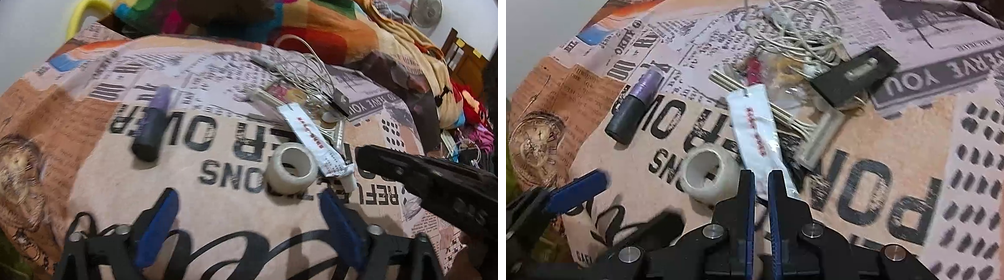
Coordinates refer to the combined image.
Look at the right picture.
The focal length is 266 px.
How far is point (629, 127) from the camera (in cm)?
23.0
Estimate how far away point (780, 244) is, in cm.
7.6
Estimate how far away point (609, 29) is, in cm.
43.2
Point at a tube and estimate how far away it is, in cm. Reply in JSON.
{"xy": [752, 130], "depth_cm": 17.5}
